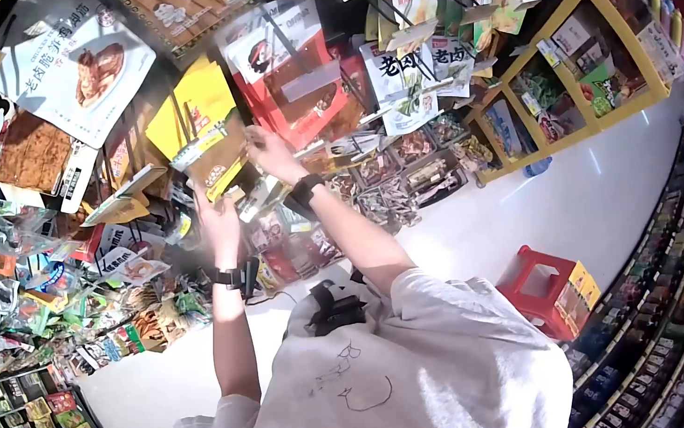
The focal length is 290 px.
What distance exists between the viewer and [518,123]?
102.0cm

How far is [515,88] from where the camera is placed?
820 mm

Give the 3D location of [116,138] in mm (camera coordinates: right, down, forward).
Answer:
(-425, -146, 409)

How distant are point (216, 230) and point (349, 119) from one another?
481 mm

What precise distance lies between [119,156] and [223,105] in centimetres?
24.1

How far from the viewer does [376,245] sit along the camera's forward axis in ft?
1.38

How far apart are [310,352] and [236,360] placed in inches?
5.11

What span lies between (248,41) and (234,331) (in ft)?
1.49

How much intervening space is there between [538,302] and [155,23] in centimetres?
185.6

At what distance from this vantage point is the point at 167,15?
21.9cm

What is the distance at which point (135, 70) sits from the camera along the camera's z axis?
0.26m

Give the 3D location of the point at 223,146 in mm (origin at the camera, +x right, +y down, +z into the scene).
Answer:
(-224, -129, 503)

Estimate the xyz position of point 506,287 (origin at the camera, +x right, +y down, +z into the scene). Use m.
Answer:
(0.868, 0.377, 1.284)

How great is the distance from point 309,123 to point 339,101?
95 mm

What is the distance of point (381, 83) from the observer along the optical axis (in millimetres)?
679

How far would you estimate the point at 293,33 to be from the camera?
411 mm

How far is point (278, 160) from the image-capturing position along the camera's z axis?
1.594ft

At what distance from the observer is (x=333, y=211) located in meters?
0.45
